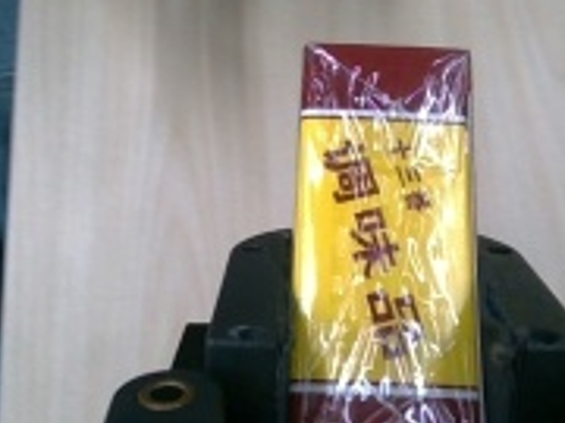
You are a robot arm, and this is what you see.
<question>How far away does the surface at [362, 415] sit from the point where this was shot, in inches? Answer in JSON.</question>
<answer>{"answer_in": 3.3}</answer>
<question>At which pixel can you see the box, and how far away, in inches? Answer in JSON.</question>
<answer>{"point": [384, 267], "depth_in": 3.5}</answer>
<question>Find the real distance, not the image one, between the surface at [215, 64] and the surface at [174, 76]. In inches, please. Answer in JSON.</question>
<answer>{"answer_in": 0.7}</answer>
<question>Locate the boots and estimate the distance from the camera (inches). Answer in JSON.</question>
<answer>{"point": null, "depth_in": null}</answer>
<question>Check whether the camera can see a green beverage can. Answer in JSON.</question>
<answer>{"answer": false}</answer>
